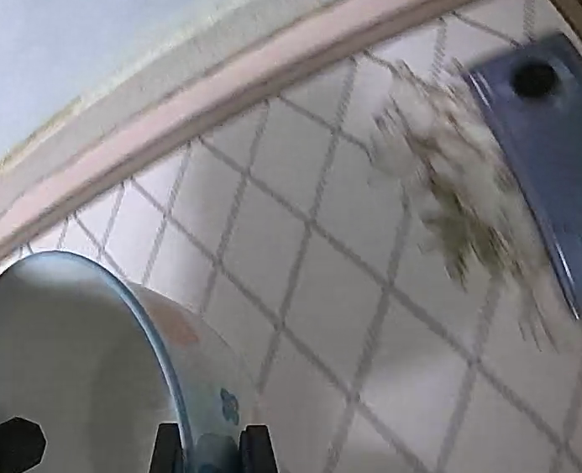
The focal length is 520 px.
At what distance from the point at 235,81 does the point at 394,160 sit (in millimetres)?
145

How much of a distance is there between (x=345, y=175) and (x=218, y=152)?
100mm

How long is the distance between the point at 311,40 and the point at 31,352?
0.286 meters

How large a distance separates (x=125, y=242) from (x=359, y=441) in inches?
8.98

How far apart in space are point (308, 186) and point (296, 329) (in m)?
0.088

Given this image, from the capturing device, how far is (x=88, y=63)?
364mm

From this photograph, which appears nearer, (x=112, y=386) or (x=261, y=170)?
(x=112, y=386)

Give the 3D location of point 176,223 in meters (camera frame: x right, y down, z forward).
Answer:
(-0.080, -0.010, 0.360)

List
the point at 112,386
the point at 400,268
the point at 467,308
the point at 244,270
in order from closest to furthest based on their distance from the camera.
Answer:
the point at 112,386 → the point at 467,308 → the point at 400,268 → the point at 244,270

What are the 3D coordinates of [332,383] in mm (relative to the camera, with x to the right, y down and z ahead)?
(24, 79, 274)

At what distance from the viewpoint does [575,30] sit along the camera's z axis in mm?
268

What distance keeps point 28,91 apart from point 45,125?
0.140 ft

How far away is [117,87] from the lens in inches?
15.00

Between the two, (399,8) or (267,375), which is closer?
(267,375)

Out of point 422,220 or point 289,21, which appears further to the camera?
point 289,21

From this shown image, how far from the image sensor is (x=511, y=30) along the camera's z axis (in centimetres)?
28.8

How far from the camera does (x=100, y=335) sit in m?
0.167

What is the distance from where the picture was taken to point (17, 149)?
0.419 m

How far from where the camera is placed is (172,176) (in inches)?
14.81

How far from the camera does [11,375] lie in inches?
6.08

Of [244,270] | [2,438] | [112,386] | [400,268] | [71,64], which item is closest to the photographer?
[2,438]

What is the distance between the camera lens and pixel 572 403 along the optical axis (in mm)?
216

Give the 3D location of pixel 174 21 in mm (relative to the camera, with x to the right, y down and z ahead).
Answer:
(-80, -161, 355)
